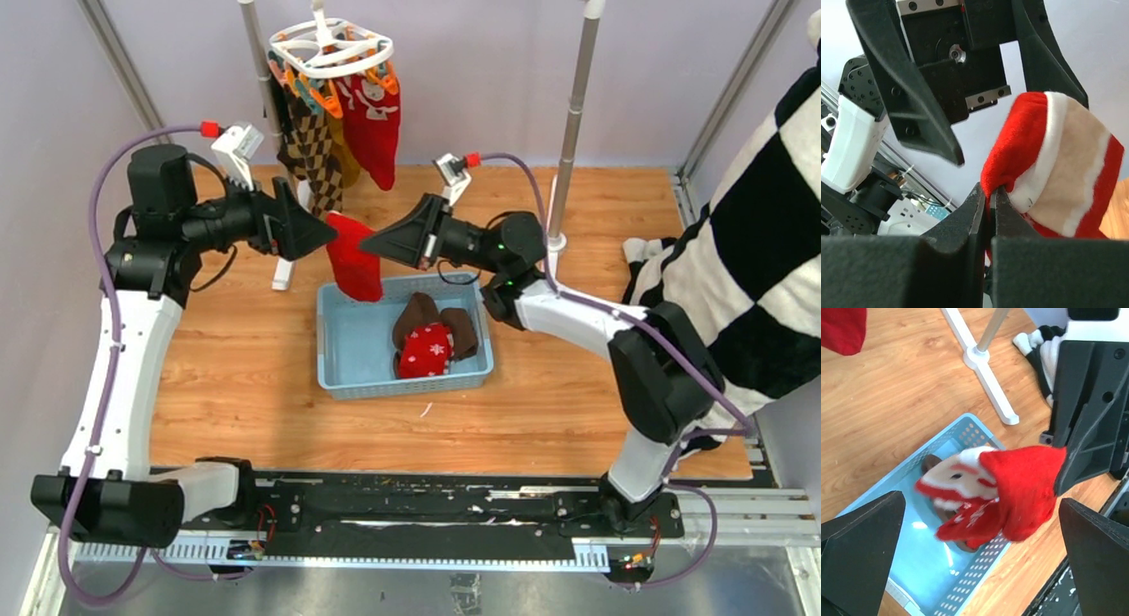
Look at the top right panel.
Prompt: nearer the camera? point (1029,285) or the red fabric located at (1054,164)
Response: I'd say point (1029,285).

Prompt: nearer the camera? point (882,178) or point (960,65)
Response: I'd say point (960,65).

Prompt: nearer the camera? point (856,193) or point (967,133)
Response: I'd say point (856,193).

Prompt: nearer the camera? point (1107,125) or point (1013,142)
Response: I'd say point (1013,142).

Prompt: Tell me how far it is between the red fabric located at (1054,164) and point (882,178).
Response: It comes to 42.1 centimetres.

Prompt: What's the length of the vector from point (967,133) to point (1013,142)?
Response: About 60.4 centimetres apart.

